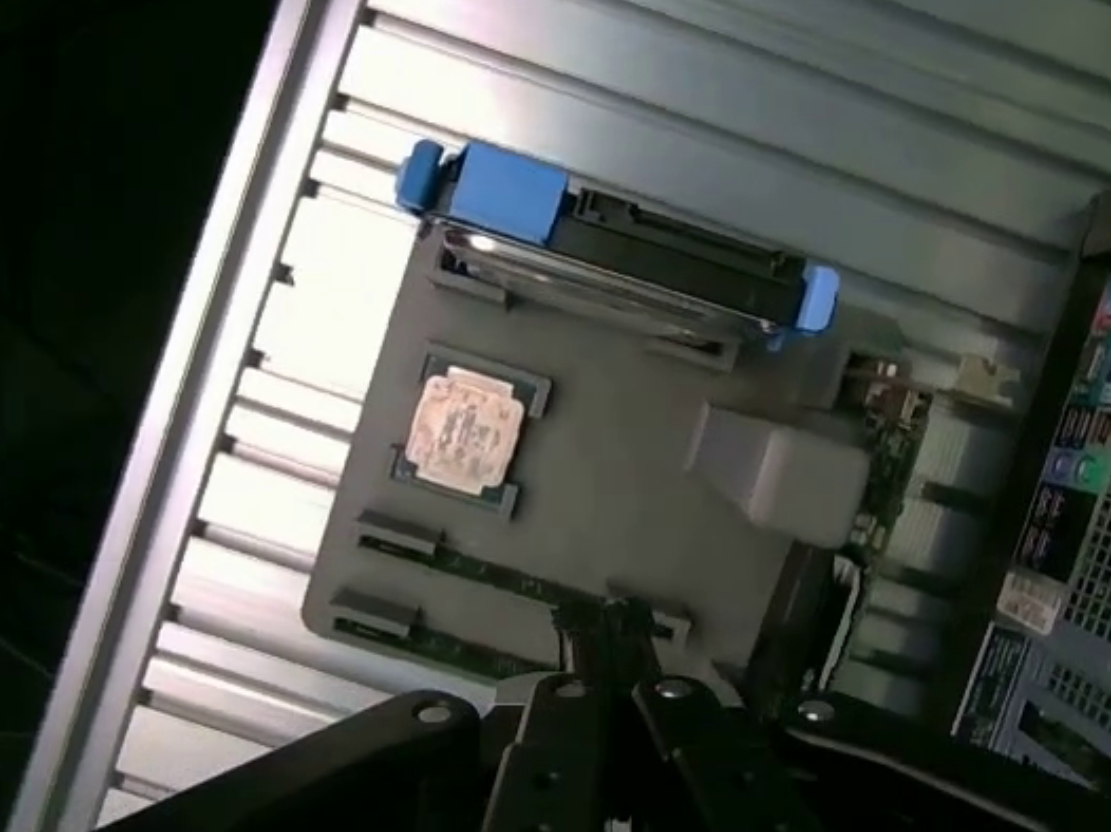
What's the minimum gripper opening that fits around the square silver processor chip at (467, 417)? About 44mm, judging by the image.
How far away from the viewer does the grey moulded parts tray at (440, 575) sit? About 361mm from the camera.
